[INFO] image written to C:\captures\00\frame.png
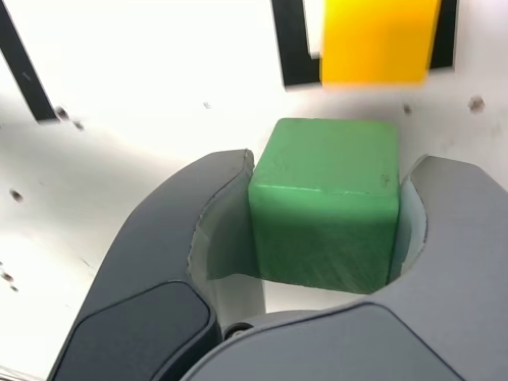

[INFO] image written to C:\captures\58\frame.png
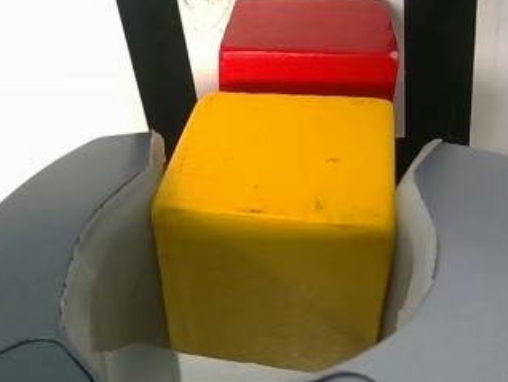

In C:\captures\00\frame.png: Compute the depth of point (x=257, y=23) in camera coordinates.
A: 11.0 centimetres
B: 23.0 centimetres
B
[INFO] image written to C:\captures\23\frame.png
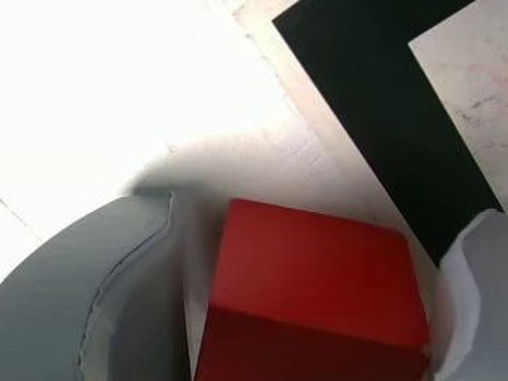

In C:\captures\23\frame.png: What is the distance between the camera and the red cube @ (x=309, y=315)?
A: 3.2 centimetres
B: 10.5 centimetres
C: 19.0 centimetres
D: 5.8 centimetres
B
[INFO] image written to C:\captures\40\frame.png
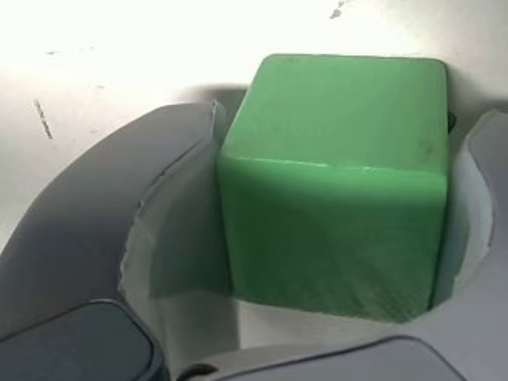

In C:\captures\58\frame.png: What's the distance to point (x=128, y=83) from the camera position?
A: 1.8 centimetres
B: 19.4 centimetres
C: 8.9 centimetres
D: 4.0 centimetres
B
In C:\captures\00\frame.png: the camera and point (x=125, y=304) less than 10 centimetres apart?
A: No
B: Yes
B
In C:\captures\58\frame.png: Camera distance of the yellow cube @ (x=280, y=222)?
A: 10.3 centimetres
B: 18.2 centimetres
A
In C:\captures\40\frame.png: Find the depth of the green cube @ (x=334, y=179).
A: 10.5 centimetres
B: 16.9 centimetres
A
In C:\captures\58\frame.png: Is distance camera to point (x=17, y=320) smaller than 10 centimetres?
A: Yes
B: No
A
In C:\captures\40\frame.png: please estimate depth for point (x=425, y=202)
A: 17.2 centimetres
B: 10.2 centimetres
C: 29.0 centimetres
B
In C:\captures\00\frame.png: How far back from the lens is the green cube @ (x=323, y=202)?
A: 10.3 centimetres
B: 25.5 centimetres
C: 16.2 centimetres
A
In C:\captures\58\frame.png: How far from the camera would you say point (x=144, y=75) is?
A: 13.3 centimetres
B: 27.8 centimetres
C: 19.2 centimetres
C
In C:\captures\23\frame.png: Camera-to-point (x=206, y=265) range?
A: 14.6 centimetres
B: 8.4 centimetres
A
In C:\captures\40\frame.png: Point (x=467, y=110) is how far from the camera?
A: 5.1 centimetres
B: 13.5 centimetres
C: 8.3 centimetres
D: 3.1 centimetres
B
